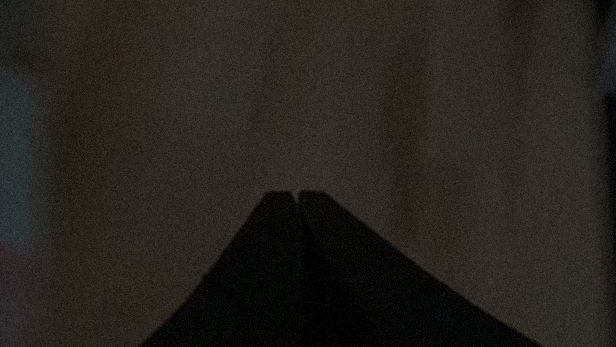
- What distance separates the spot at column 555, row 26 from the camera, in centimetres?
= 40.8
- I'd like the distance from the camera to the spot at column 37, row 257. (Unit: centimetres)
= 27.9
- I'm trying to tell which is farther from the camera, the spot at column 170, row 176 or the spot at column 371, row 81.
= spot at column 371, row 81
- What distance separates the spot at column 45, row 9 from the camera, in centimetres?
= 33.0
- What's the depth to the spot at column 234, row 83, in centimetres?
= 34.0
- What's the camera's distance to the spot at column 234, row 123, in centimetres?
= 33.2
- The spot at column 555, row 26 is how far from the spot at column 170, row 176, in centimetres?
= 24.4
